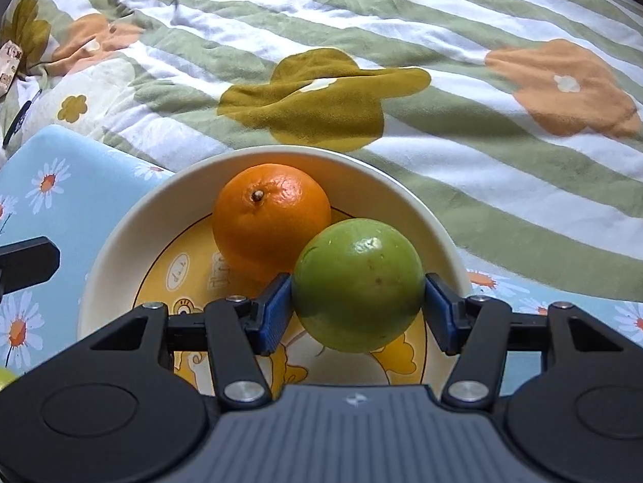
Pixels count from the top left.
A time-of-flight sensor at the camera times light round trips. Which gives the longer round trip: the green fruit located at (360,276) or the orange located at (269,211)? The orange.
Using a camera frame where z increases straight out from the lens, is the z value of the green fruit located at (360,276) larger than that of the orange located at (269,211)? No.
